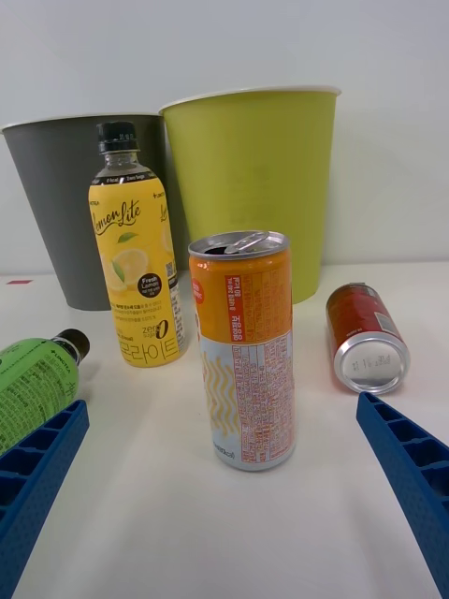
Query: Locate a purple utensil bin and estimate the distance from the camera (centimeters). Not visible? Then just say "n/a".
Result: n/a
Query: Find the gray bin and give the pixel. Not visible? Then just say "n/a".
Result: 58,207
Query: Compute the depth of the green-label bottle in camera coordinates. Use centimeters. Not visible? Then just say "n/a".
Result: About 23.9 centimeters.
Query: Say the depth of the point at 49,523. Use centimeters.
Result: About 19.8 centimeters.
Query: Which one is closer to the lens, the light green bin at pixel 253,179 or the point at 372,52, in this image? Not visible? Then just say "n/a".
Result: The light green bin at pixel 253,179.
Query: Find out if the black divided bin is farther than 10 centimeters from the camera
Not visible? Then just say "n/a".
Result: n/a
